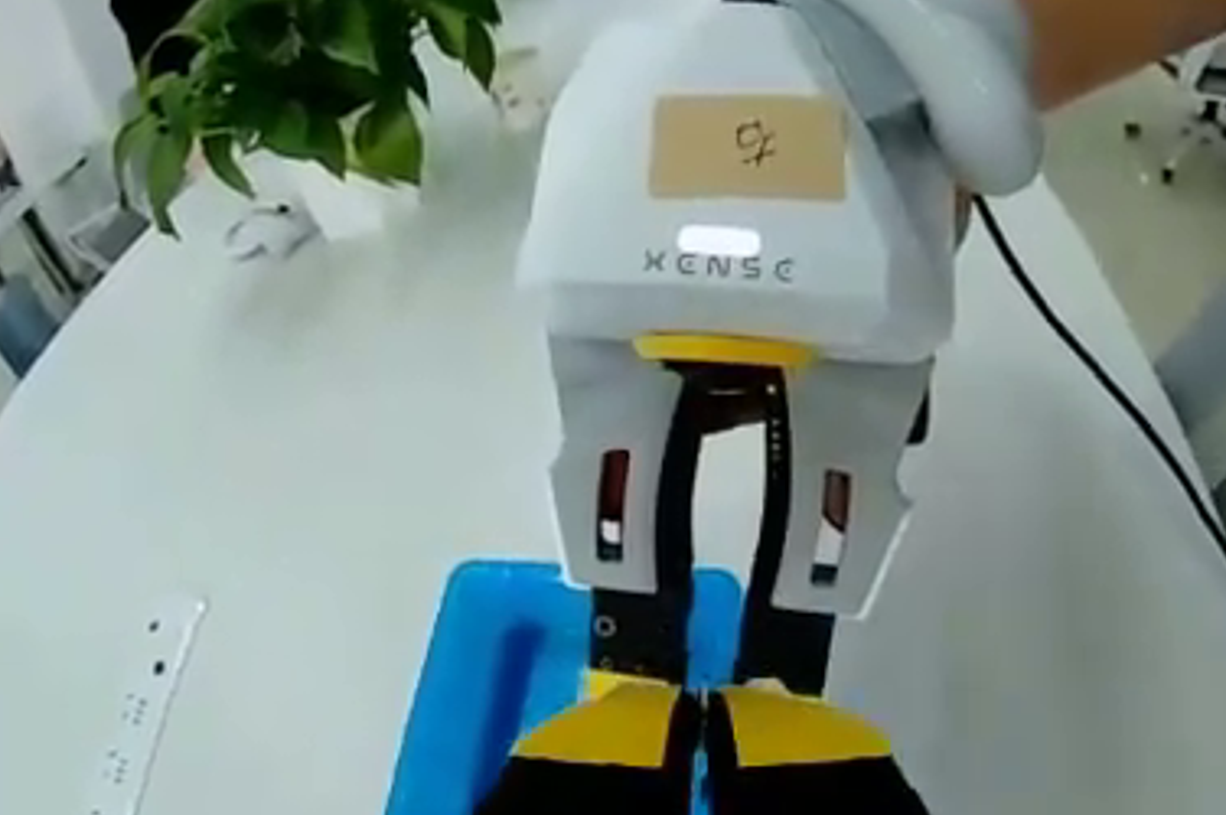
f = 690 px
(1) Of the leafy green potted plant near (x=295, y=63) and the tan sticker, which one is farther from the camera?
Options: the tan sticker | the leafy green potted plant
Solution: the leafy green potted plant
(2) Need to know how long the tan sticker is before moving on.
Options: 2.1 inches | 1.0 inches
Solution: 1.0 inches
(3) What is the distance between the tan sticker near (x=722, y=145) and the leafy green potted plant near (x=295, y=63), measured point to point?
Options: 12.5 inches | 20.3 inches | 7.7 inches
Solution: 20.3 inches
